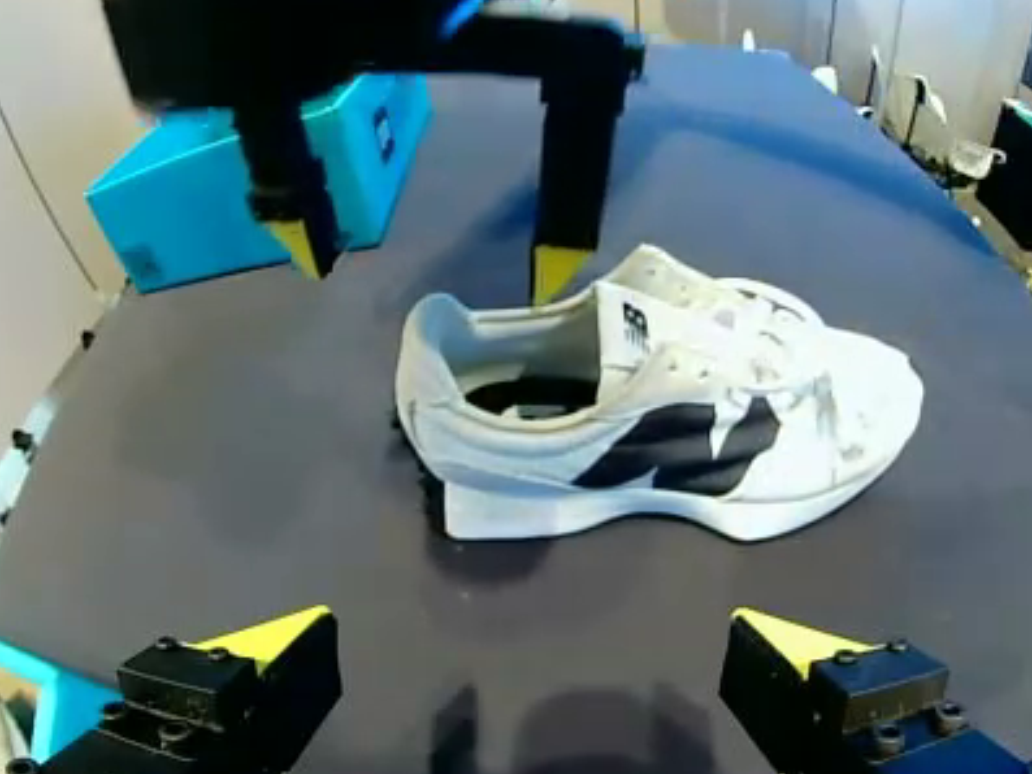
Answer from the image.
Give the shoe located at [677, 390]'s coordinates in the camera frame, in centimetres, with axes x right, y down, z forward. (5.8, -0.8, 21.9)
